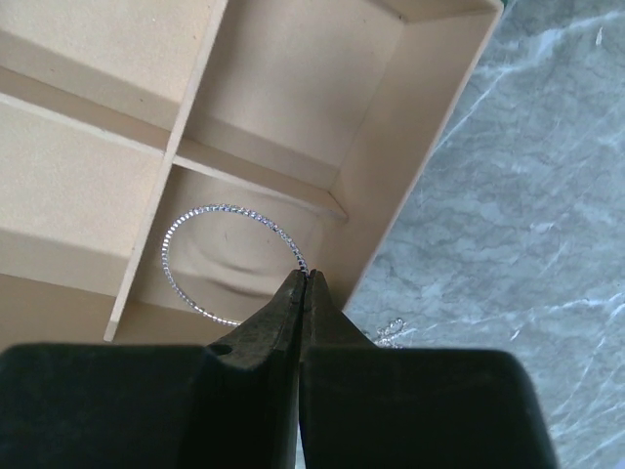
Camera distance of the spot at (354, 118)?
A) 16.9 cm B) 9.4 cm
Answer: A)
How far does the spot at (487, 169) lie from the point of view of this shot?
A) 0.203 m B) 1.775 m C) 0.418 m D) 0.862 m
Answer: A)
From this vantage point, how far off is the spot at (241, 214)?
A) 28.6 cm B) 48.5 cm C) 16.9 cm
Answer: C)
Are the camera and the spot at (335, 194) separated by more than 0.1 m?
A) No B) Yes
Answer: B)
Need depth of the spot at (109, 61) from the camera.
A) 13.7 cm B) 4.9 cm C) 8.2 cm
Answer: A)
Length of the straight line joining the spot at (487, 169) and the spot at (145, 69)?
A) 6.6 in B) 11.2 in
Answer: A)
